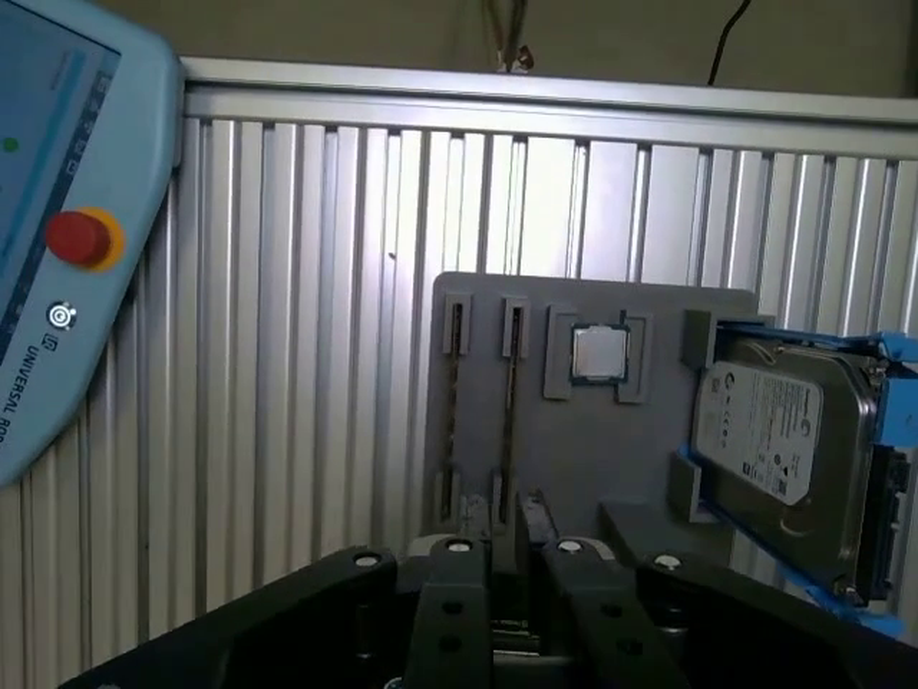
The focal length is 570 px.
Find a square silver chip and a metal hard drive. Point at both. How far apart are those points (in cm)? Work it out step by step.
Square silver chip: pixel (600, 352), depth ~ 34.9 cm
Metal hard drive: pixel (781, 432), depth ~ 26.8 cm
Gap in the image plane ~ 7.7 cm
Depth gap = 34.9 - 26.8 = 8.1 cm
Straight-line distance = sqrt(gap in the image plane**2 + depth gap**2) = sqrt(7.7**2 + 8.1**2) = 11.2 cm
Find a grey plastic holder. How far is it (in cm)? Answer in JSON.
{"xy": [575, 465], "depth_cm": 36.8}
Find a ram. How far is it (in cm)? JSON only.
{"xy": [509, 415], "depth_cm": 36.2}
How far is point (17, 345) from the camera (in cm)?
33.6
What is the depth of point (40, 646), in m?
0.391
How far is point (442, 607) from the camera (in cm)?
8.8
